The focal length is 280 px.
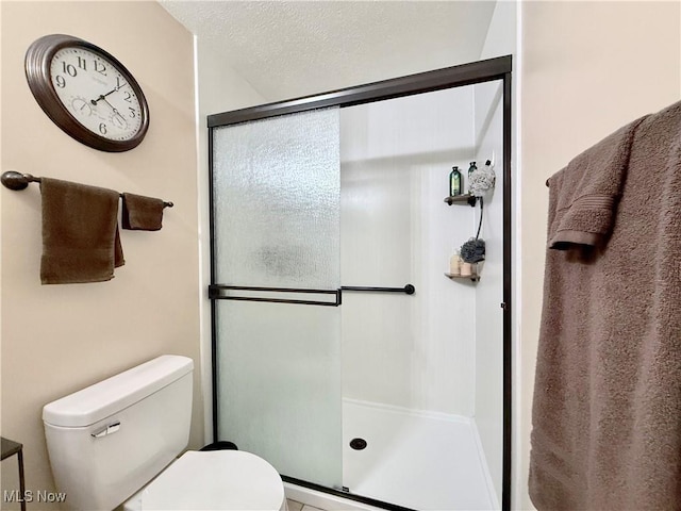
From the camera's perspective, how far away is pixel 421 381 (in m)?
2.08

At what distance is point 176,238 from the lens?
138cm

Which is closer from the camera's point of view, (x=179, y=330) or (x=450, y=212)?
(x=179, y=330)

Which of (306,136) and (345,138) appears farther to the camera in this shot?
(345,138)

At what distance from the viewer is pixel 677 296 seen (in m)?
0.31

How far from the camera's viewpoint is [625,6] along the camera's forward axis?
54cm

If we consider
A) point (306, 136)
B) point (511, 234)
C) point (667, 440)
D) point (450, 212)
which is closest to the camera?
point (667, 440)

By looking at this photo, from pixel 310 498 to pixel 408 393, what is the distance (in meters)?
0.98

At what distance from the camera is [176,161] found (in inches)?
54.7

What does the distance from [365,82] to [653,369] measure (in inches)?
79.8

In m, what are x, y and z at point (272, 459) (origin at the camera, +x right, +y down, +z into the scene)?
(-0.36, 1.07, 1.50)

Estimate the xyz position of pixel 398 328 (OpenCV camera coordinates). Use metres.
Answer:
(0.43, 0.54, 2.10)

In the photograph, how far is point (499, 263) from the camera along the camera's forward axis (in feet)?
4.22

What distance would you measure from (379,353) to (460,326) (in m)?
0.62

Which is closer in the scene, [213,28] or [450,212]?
[213,28]

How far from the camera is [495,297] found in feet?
4.47

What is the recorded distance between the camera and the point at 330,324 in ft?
4.48

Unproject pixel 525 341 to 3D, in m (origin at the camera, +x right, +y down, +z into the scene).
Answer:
(0.67, 0.31, 1.04)

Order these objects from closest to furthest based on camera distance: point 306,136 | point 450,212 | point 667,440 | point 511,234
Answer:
point 667,440
point 511,234
point 306,136
point 450,212

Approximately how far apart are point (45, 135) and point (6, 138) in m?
0.10

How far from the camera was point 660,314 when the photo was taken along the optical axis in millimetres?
325

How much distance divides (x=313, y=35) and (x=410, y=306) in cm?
175

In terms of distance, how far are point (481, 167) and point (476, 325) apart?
3.35 feet
